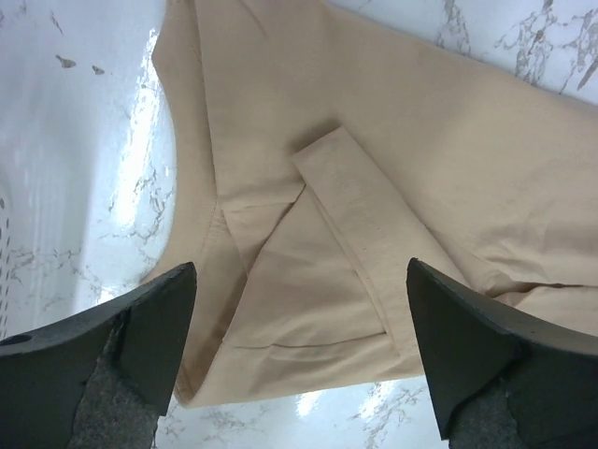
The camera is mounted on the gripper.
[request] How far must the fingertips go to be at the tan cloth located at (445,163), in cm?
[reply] 14.1 cm
